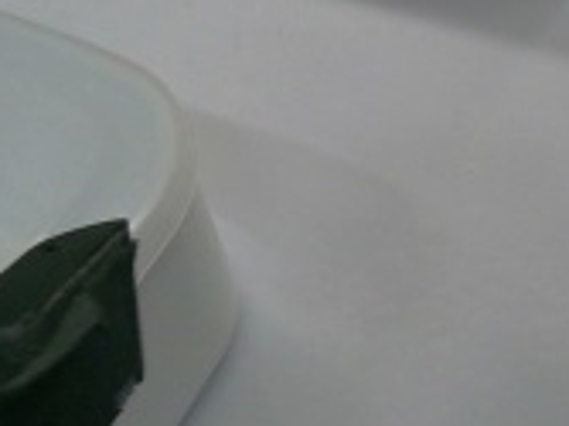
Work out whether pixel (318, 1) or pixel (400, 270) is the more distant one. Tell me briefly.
pixel (318, 1)
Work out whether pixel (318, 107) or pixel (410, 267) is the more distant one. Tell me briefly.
pixel (318, 107)
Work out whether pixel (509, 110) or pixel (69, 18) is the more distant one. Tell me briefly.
pixel (69, 18)
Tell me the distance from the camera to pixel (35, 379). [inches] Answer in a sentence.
The depth is 2.8 inches.
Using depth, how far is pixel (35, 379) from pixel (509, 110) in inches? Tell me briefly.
Estimated: 6.6 inches.
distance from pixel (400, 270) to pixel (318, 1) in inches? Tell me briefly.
Around 4.4 inches.
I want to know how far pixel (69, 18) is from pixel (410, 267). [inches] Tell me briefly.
About 6.4 inches apart.
